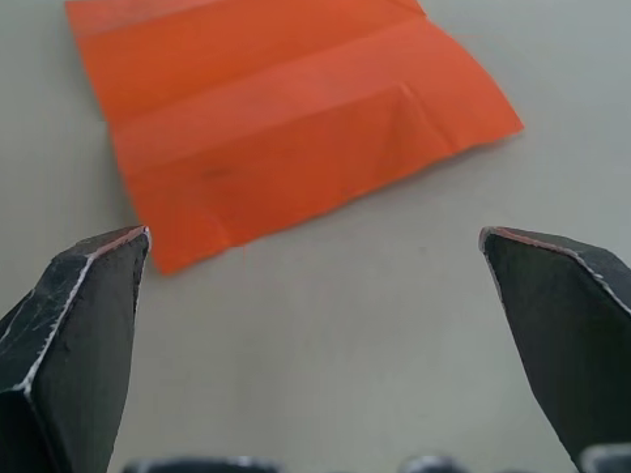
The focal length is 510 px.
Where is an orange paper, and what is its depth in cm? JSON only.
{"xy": [277, 80], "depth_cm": 22.2}
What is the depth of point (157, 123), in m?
0.208
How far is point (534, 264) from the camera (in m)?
0.084
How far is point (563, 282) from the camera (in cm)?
7.6
